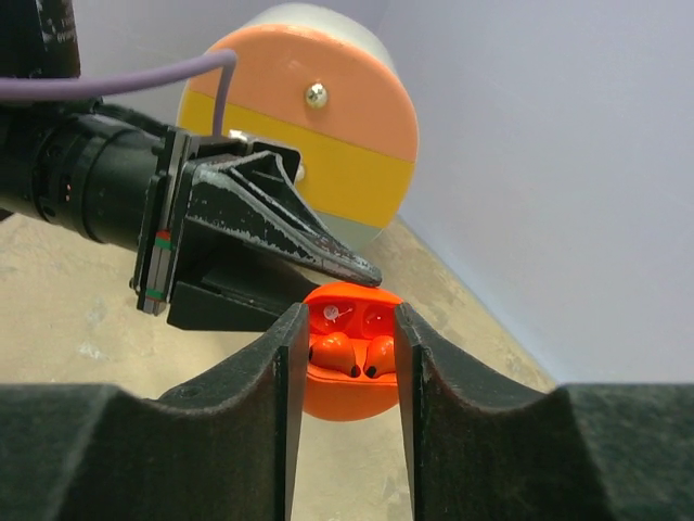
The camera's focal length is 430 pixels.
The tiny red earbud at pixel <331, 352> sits 6.0 inches from the camera.
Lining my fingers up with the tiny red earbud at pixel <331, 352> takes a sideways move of 0.3 inches to the left.
